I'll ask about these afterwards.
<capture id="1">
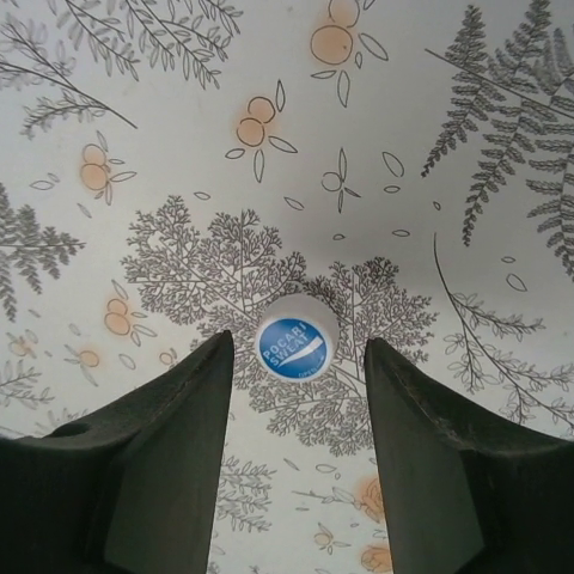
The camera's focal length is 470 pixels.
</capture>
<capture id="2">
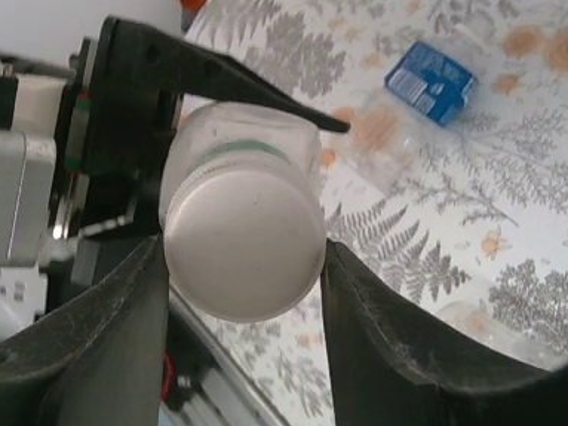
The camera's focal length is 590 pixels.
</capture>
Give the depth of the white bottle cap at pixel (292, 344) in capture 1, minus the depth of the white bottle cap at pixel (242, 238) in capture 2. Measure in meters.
0.026
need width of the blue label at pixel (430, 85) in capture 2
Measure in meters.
0.063
